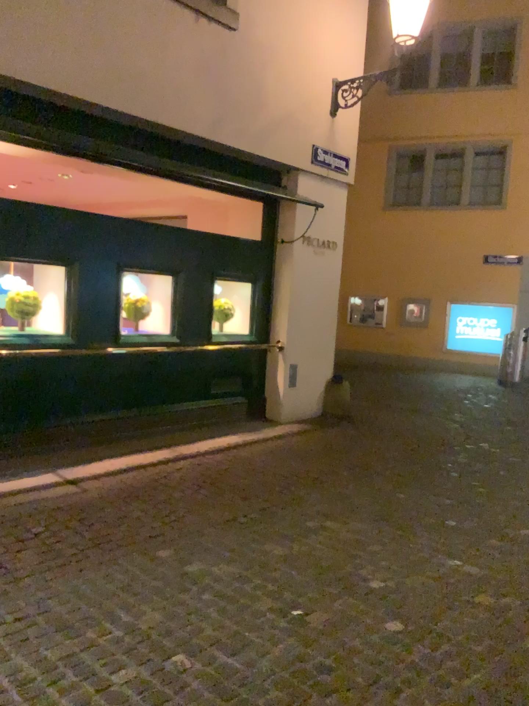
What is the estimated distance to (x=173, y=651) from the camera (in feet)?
8.32

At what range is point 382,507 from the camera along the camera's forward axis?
4.45 meters

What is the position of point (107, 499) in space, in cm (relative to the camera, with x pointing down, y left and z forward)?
(112, 114, 432)

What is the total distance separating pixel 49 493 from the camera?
14.2 ft

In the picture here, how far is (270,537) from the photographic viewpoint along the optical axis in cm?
381

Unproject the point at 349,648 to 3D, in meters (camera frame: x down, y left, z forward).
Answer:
(1.34, -0.38, 2.62)

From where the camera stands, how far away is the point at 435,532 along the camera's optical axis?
4.00 metres

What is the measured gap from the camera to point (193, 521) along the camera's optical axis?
13.2 ft

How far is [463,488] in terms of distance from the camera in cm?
493

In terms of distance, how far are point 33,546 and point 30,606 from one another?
71 cm

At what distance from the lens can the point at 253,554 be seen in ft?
11.7

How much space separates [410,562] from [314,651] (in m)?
1.14

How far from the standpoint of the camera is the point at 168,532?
3.82m

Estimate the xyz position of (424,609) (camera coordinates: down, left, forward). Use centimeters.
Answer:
(133, -81, 298)
